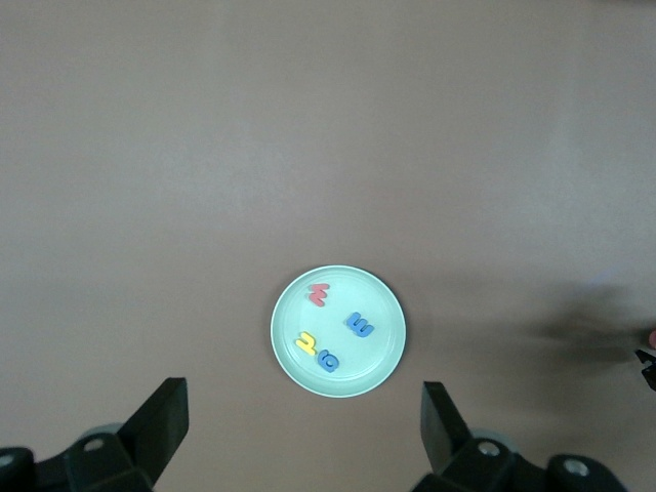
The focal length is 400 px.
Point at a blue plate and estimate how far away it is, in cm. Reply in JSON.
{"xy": [338, 323], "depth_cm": 60.5}
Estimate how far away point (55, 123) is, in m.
0.610
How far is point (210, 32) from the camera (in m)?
0.586
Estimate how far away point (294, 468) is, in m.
0.630
